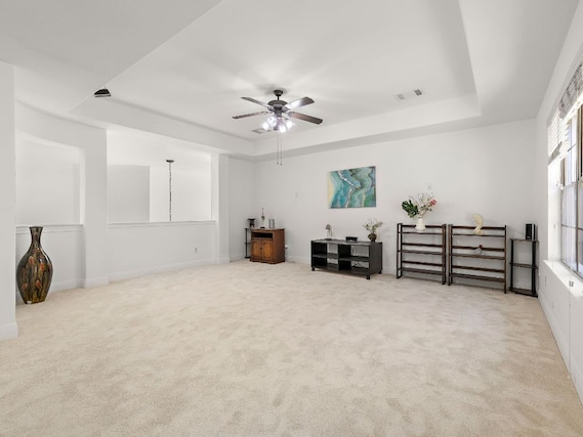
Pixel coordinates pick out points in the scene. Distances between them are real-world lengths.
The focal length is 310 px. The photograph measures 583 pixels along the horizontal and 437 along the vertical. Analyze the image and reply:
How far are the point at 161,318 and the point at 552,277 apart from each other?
3909 millimetres

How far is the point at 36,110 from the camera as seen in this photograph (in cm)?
425

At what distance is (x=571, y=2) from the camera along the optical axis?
2.03m

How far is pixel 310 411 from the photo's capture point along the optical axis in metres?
1.74

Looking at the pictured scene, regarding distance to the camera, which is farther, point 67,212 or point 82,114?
point 67,212

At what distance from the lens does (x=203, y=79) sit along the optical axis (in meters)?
3.83

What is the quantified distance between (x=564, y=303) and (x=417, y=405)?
62.6 inches

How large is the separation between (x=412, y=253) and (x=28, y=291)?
18.2ft

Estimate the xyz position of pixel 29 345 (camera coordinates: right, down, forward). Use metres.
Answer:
(-2.23, 1.08, 2.72)

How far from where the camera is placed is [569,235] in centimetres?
283

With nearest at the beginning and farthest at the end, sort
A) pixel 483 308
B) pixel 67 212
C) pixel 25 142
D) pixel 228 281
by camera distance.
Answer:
pixel 483 308
pixel 228 281
pixel 25 142
pixel 67 212

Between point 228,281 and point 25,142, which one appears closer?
point 228,281

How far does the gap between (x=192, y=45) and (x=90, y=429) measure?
123 inches

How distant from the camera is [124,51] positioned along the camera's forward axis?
103 inches

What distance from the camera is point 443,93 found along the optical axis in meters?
4.21

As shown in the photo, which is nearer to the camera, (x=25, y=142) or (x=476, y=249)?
(x=476, y=249)

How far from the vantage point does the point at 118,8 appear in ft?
6.83

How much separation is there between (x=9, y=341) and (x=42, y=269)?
4.87 feet

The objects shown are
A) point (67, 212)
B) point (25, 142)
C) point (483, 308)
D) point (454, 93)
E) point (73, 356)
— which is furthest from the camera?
point (67, 212)

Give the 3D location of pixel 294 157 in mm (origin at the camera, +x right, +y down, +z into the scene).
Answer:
(81, -1396, 7083)

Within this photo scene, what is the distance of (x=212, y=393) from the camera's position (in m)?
1.94

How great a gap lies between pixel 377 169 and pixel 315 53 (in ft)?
10.1

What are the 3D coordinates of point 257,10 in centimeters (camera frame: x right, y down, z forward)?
(-27, -168, 253)
